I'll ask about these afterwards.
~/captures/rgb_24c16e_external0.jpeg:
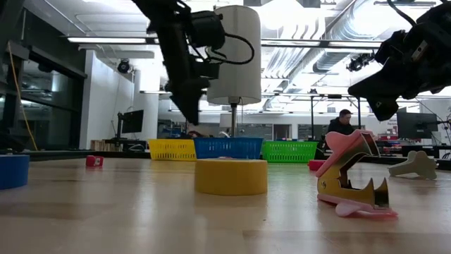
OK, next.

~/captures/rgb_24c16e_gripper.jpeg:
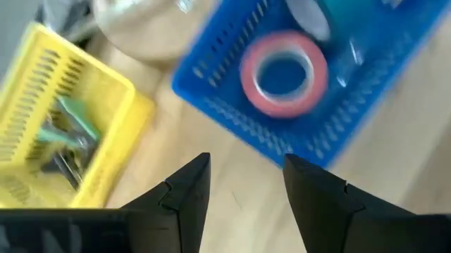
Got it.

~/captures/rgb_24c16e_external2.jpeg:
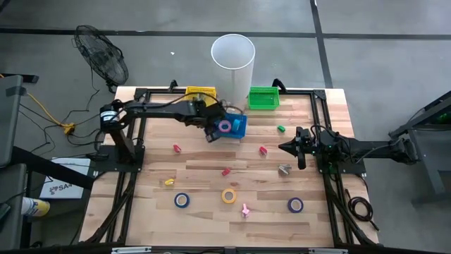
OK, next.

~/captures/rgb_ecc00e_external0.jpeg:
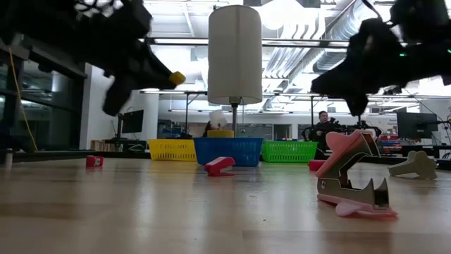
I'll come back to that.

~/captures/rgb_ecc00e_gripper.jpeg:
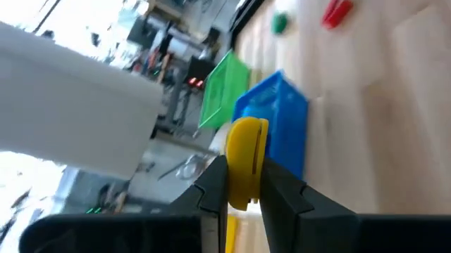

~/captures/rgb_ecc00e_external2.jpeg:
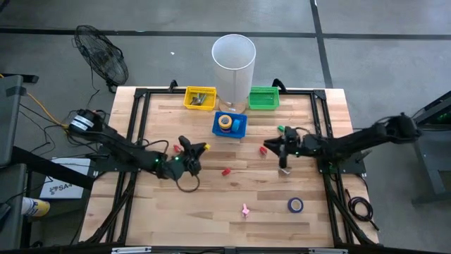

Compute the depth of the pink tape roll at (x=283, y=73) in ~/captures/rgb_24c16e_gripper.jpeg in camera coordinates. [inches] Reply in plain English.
I'd say 6.8 inches.
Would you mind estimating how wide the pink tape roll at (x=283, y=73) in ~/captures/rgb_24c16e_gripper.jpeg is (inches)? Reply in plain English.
Something like 2.3 inches.
